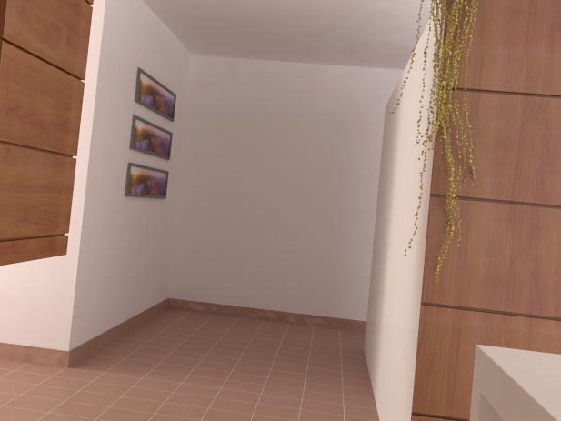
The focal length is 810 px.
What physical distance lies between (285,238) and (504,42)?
492 centimetres

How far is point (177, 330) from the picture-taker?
665 centimetres

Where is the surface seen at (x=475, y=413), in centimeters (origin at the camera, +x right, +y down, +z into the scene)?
(49, 50, 210)

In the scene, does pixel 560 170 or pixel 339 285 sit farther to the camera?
pixel 339 285

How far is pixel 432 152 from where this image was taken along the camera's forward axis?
10.2 ft

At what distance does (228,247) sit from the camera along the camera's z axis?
7835 mm

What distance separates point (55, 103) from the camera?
315 cm

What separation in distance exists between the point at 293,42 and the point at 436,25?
3623 mm

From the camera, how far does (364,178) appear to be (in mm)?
7751

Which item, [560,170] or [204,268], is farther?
[204,268]

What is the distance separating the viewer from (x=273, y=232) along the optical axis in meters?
7.81

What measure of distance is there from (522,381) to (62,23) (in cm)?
225

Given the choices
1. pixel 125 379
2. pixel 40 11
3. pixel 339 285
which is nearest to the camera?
pixel 40 11

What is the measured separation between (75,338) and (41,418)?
1.24 m

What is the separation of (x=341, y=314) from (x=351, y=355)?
1347mm

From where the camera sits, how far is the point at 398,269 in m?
4.12

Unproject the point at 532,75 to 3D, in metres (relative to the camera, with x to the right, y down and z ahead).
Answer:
(0.92, -0.50, 3.01)

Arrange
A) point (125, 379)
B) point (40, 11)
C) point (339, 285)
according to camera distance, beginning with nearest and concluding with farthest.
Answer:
point (40, 11), point (125, 379), point (339, 285)

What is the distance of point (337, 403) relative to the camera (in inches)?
189

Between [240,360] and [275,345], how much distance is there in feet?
2.66

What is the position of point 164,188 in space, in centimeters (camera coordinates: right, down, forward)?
(-104, -19, 713)

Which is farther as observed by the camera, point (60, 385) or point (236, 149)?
point (236, 149)

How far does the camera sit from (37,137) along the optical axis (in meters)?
3.01
